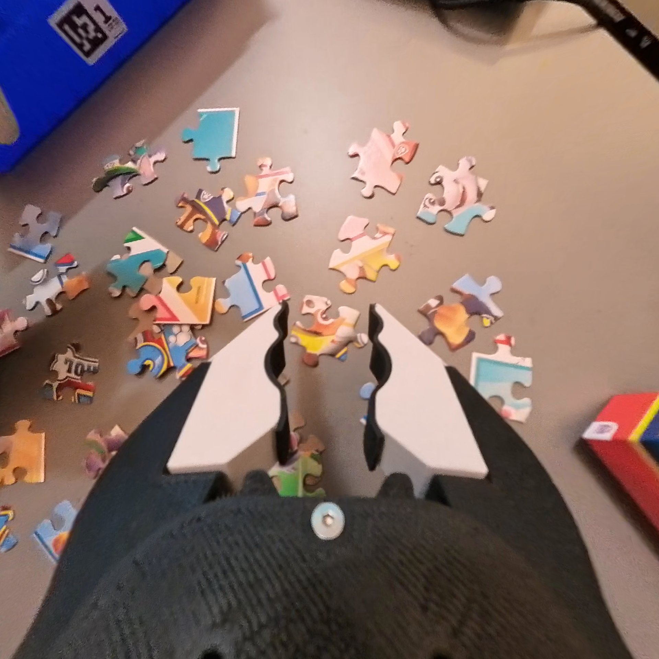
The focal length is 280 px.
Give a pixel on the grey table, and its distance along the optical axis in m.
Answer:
[499, 107], 0.183 m

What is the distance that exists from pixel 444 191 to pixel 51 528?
1.146 feet

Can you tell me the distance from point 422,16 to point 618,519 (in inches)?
13.46

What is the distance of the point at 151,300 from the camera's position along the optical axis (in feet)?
0.635

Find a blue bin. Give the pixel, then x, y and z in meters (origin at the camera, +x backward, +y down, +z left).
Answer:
[53,71], at (-0.197, -0.184, 0.196)

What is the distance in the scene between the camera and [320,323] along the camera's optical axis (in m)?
0.182

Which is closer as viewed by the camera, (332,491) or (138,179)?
(332,491)

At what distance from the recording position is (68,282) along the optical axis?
20.6cm

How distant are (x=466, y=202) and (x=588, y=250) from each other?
7.7 cm

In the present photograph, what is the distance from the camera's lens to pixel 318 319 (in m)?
0.182

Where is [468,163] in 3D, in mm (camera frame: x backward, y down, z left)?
(-182, -109, -91)

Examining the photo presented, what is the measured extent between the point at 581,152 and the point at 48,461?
0.411m

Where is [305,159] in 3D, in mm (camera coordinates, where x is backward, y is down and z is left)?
(-196, -120, 17)

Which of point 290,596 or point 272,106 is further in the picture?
point 272,106

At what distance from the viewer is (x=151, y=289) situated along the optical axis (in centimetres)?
19.8

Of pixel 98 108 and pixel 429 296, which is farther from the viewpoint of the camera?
pixel 98 108

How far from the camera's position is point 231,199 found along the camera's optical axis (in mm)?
199

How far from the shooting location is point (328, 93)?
0.652ft

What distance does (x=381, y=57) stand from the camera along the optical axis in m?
0.197
